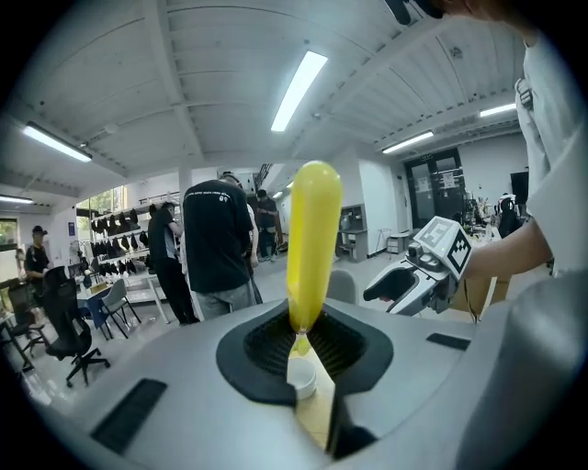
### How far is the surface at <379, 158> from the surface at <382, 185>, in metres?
0.81

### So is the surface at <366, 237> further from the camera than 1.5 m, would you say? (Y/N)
Y

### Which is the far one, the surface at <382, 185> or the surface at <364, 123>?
surface at <382, 185>

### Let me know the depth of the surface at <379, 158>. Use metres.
3.23

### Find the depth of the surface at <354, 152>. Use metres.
2.94

